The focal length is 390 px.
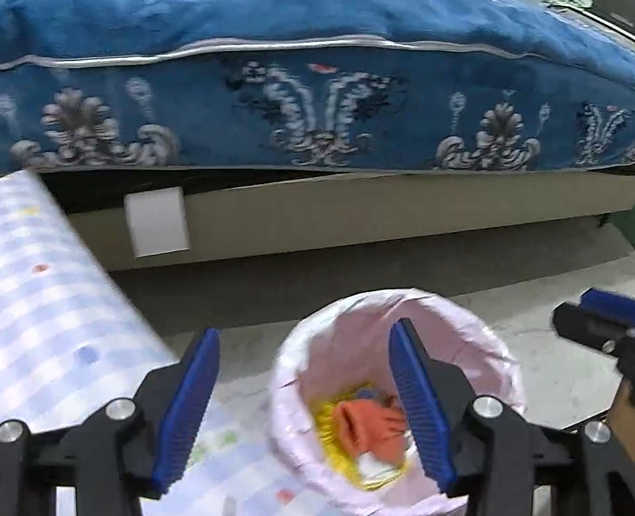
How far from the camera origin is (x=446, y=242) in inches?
37.36

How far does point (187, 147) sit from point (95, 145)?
11.8 centimetres

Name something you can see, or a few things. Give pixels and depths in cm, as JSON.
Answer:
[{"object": "blue blanket", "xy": [279, 20], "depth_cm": 36.8}, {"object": "checked tablecloth", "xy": [50, 306], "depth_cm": 22.1}, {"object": "pink liner", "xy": [458, 319], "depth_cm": 43.9}]

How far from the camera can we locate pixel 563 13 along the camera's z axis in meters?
1.486

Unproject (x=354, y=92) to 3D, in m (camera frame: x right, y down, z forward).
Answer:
(0.046, -0.202, 0.448)

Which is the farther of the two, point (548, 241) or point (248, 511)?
point (548, 241)

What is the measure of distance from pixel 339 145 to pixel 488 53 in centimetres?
24.7

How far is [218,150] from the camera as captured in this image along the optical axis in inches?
18.32

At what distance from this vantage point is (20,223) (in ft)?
0.898

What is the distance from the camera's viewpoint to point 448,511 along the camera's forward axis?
0.934 ft

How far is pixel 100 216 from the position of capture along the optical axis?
19.41 inches

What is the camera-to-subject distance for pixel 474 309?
808 mm

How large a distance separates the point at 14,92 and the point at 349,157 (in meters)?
0.443

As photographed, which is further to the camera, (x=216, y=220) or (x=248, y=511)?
(x=216, y=220)

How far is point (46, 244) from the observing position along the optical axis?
27.0cm

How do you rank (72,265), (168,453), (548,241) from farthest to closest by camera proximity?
(548,241) → (72,265) → (168,453)

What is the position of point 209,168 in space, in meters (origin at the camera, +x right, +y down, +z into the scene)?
(-0.140, -0.116, 0.487)

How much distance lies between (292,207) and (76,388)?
454 millimetres
